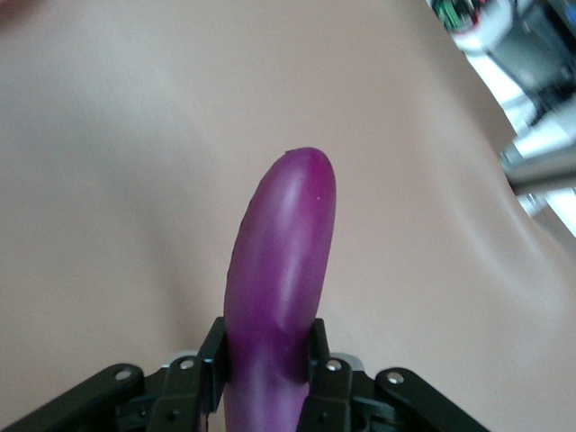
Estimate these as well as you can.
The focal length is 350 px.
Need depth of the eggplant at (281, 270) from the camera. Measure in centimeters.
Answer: 12.3 centimeters.
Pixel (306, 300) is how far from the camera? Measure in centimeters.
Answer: 13.0 centimeters.
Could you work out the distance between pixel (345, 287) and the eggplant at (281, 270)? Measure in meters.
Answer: 0.250 meters.
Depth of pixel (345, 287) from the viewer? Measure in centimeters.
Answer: 36.0 centimeters.
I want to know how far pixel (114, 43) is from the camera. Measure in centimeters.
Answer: 34.1 centimeters.
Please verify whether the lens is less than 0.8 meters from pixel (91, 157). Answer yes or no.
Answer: Yes.
